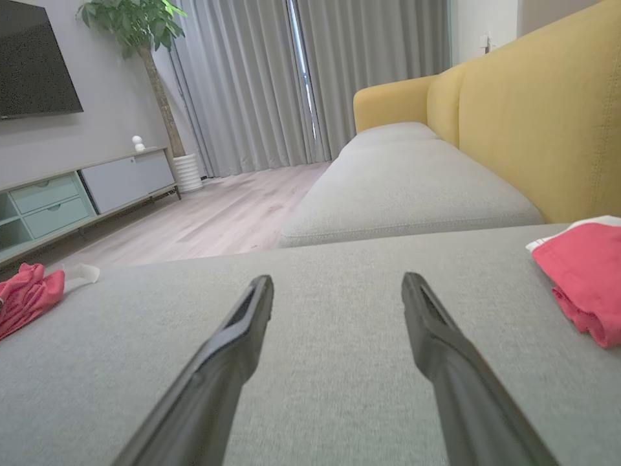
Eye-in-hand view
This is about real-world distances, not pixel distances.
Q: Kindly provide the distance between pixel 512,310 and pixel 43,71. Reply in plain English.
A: That's roughly 310 cm.
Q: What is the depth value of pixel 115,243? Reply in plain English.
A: It's 217 cm away.
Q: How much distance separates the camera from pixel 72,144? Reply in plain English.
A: 256 cm, roughly.
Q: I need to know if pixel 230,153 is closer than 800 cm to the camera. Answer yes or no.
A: Yes
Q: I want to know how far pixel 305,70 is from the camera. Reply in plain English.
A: Its depth is about 355 cm.
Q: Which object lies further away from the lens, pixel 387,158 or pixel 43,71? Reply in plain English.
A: Pixel 43,71 sits farther back.
